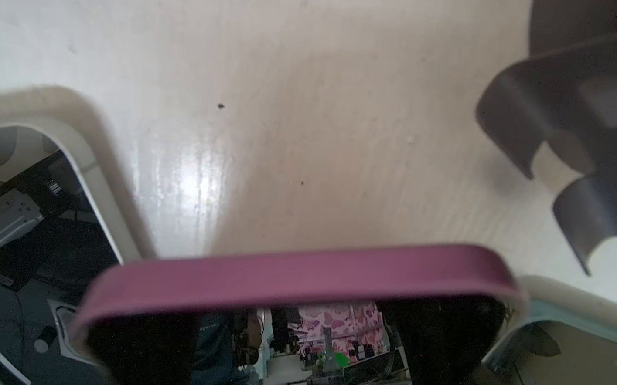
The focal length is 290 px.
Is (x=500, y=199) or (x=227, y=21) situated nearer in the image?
(x=227, y=21)

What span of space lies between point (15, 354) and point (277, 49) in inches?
5.44

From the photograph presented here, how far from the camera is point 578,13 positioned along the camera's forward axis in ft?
0.226

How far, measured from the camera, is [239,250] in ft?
0.336

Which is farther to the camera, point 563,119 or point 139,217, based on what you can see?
point 139,217

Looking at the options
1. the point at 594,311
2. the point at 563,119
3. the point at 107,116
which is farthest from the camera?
the point at 594,311

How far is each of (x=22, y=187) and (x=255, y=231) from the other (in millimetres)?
66

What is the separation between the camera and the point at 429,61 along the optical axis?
0.249 ft

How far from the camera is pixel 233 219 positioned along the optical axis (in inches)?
3.82

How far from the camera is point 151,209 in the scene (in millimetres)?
96

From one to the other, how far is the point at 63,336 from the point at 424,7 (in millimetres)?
152

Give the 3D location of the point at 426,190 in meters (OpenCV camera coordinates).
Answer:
(0.037, -0.001, 0.092)

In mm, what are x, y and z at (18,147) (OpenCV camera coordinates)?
(-77, -11, 77)

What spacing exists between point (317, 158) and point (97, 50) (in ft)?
0.217

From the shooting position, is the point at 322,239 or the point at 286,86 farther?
the point at 322,239

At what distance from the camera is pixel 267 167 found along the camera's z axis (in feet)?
0.293

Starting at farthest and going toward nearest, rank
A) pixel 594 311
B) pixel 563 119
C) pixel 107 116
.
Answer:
pixel 594 311 → pixel 107 116 → pixel 563 119

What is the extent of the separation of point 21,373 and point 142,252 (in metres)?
0.069

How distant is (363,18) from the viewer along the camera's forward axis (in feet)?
0.235

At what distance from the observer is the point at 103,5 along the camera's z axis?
71 mm

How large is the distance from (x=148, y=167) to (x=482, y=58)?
3.94 inches

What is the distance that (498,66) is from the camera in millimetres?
76

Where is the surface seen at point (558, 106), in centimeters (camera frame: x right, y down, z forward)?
(5.3, -1.7, 6.1)
